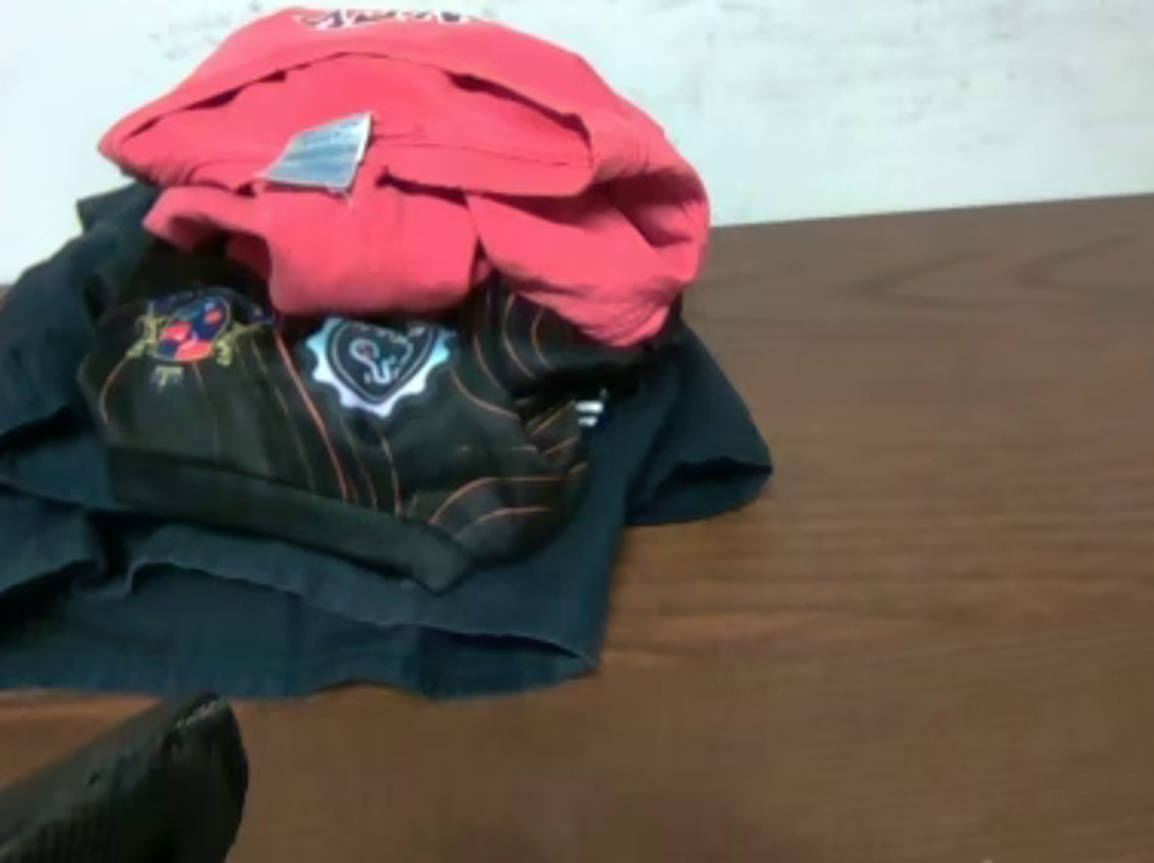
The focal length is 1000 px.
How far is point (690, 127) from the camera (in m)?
0.58
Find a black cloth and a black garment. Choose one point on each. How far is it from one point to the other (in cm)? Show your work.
Black cloth: at (78, 592), depth ≈ 32.1 cm
Black garment: at (371, 439), depth ≈ 31.5 cm
Offset across the image ≈ 11.1 cm
Depth offset = 32.1 − 31.5 = 0.6 cm
Straight-line distance = √(offset across the image² + depth offset²) = √(11.1² + 0.6²) = 11.1 cm
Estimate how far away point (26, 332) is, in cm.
34.6
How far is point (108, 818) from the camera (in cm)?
7.5
